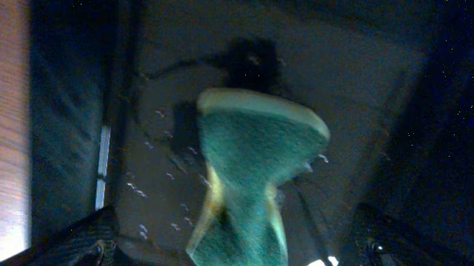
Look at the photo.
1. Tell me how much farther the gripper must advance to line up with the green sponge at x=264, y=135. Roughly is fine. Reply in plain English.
Something like 2 cm.
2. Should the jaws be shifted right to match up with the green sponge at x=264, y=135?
Yes
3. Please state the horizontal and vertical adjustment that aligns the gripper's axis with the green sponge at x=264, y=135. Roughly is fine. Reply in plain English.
Move 1 cm to the right and 3 cm up.
